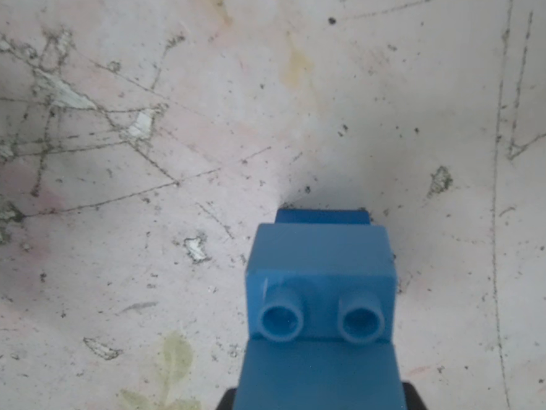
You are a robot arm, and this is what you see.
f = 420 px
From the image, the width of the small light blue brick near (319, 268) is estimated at 1.2 in.
